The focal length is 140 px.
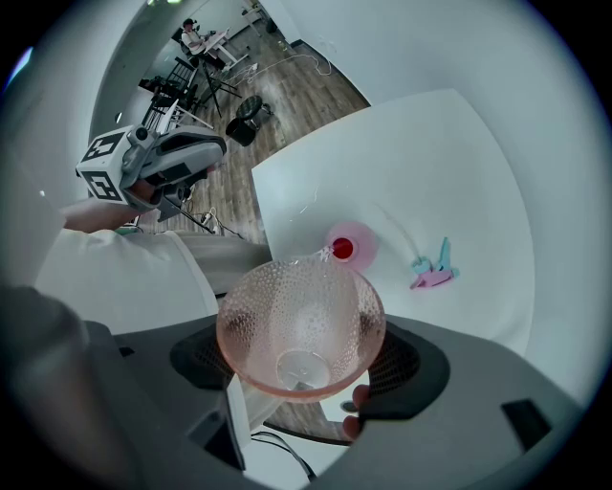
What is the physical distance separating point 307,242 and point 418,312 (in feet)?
0.866

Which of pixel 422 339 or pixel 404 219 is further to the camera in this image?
pixel 404 219

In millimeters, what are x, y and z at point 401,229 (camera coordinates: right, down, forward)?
(180, -26, 234)

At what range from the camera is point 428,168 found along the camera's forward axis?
0.206 metres

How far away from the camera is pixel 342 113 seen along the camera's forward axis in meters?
1.016

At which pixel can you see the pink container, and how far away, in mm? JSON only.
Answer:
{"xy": [349, 247], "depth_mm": 134}

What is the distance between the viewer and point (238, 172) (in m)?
1.492

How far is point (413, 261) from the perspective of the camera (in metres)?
0.224

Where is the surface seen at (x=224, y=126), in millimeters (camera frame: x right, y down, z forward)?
(-1157, -1737, 1663)

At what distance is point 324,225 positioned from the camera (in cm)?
29.4

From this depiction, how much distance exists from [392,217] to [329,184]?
143 millimetres

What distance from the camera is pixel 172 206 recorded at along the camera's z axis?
0.181 m

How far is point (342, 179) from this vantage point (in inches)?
10.96

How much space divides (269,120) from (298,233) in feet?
5.765

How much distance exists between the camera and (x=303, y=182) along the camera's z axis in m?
0.314

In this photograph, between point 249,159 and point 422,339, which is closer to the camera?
point 422,339

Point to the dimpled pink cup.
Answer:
(299,321)

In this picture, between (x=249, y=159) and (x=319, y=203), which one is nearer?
(x=319, y=203)

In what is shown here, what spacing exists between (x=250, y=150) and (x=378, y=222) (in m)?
1.718
